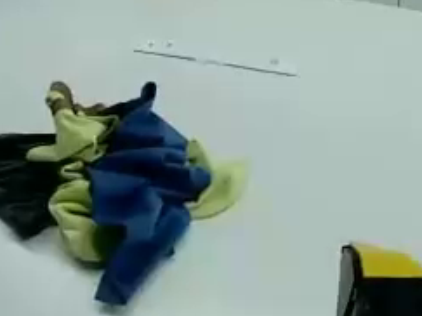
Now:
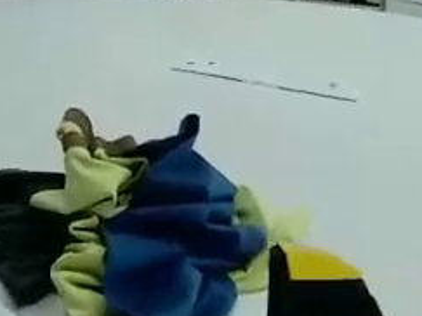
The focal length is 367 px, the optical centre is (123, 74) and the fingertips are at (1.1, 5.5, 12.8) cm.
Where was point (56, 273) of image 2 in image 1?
[53, 206]
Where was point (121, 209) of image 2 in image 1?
[100, 155]
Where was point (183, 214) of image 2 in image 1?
[146, 155]
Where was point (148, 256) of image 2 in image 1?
[122, 186]
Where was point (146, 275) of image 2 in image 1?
[122, 200]
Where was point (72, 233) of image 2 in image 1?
[63, 175]
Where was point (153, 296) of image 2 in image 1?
[128, 212]
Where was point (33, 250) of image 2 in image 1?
[34, 191]
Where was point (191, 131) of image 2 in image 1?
[150, 95]
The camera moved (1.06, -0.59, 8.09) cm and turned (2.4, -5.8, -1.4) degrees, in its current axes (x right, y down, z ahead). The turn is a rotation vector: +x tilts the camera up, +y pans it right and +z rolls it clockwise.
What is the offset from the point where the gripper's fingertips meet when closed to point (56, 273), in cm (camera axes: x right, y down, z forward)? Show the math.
Match in image 1: (53, 206)
Lens distortion: too large to triangulate
Estimated depth ≈ 20.4 cm
Right of the camera ≈ -4.2 cm
Down from the camera ≈ 12.6 cm
Offset = (right, down, depth) - fingertips = (-4.2, 12.6, 20.4) - (1.1, 5.5, 12.8) = (-5.3, 7.1, 7.6) cm
Would the fingertips close on that exact spot? no
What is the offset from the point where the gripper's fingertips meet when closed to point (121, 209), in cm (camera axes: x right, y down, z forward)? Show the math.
Match in image 1: (100, 155)
Lens distortion: too large to triangulate
Estimated depth ≈ 23.1 cm
Right of the camera ≈ -0.1 cm
Down from the camera ≈ 9.0 cm
Offset = (right, down, depth) - fingertips = (-0.1, 9.0, 23.1) - (1.1, 5.5, 12.8) = (-1.2, 3.5, 10.3) cm
Would the fingertips close on that exact spot? no
